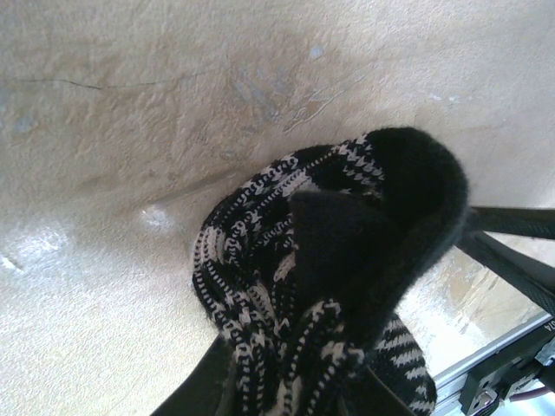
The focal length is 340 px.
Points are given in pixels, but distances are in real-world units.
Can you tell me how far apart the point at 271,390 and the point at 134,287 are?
0.174 feet

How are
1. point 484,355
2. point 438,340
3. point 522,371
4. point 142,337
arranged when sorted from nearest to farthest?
point 142,337
point 438,340
point 484,355
point 522,371

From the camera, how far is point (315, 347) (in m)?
0.07

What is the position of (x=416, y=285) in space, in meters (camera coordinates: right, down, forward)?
(0.071, 0.040, 0.167)

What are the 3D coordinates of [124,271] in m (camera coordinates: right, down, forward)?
(-0.042, 0.019, 0.095)

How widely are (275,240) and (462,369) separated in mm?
252

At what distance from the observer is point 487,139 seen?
133mm

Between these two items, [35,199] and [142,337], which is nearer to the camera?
[35,199]

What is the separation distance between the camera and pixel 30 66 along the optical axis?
0.07 meters

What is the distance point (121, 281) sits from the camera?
9.7 cm

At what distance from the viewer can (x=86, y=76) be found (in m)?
0.07

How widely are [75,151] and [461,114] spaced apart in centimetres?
12.2

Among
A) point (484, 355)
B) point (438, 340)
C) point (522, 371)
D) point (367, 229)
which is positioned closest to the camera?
point (367, 229)

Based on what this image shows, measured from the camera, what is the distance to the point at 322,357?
0.208 feet

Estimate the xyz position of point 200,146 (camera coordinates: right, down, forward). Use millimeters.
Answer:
(-19, -15, 87)

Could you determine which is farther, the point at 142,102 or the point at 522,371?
the point at 522,371

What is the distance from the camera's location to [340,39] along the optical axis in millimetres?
88

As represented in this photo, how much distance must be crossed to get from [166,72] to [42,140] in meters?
0.03

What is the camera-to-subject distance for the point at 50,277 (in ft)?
0.29

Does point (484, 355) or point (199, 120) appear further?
point (484, 355)

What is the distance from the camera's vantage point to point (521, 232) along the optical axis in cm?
12.4

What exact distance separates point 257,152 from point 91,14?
0.158 ft

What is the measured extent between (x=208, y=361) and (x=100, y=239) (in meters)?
0.04
